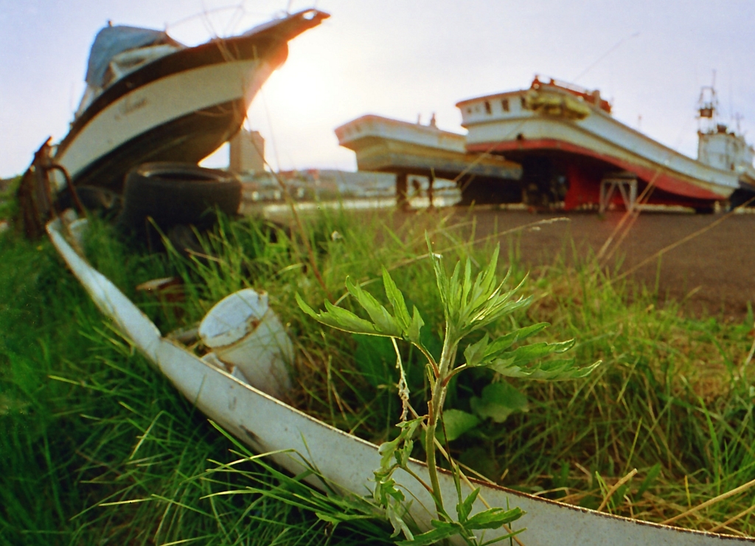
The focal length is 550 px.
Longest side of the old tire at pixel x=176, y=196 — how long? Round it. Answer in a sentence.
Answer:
It measures roughly 1.0 m.
